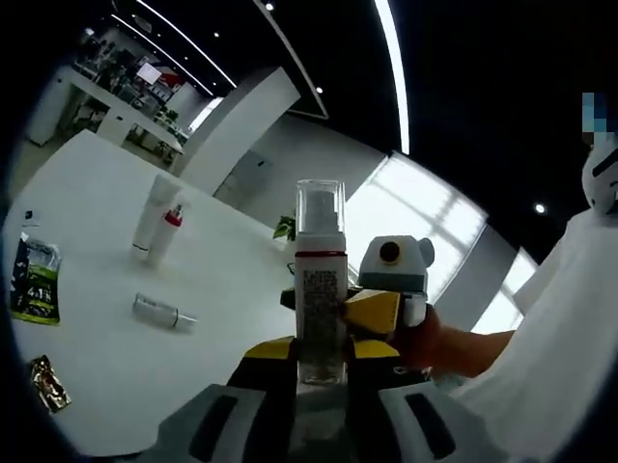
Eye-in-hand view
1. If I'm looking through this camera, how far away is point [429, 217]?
2.33 m
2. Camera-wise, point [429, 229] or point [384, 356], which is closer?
point [384, 356]
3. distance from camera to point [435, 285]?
2.14 m
